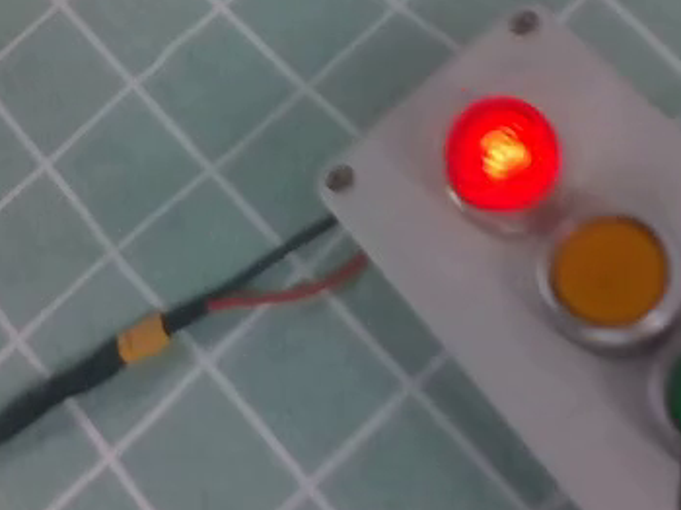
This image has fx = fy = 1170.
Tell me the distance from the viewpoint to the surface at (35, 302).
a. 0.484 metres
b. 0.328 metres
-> b
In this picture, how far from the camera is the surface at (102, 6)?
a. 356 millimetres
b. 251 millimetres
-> a
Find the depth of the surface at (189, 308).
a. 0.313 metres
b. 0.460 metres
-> a
